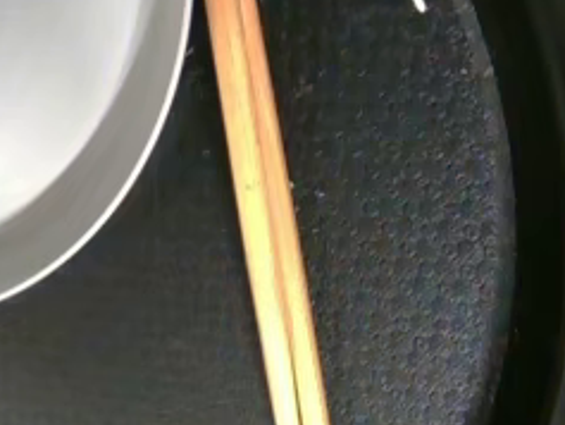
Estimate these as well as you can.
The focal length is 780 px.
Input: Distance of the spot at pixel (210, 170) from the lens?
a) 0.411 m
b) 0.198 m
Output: b
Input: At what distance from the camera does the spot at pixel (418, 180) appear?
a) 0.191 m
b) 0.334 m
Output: a
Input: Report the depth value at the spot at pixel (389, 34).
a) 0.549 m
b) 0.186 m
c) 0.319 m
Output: b
